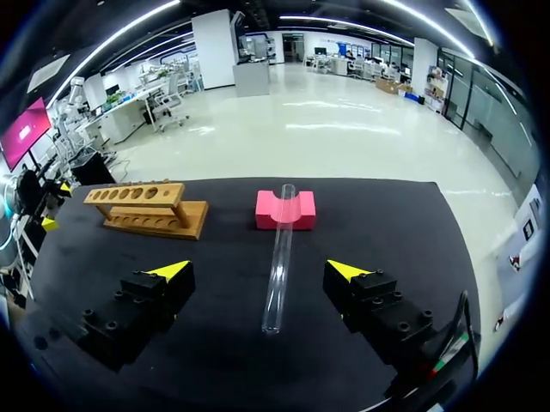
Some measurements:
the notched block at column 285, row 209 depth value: 0.25 m
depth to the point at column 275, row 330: 0.16 m
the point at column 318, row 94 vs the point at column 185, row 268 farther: The point at column 318, row 94
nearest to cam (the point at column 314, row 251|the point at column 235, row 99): The point at column 314, row 251
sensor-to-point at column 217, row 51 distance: 3.29 m
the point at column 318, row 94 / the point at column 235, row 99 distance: 1.66 m
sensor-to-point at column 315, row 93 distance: 3.20 m
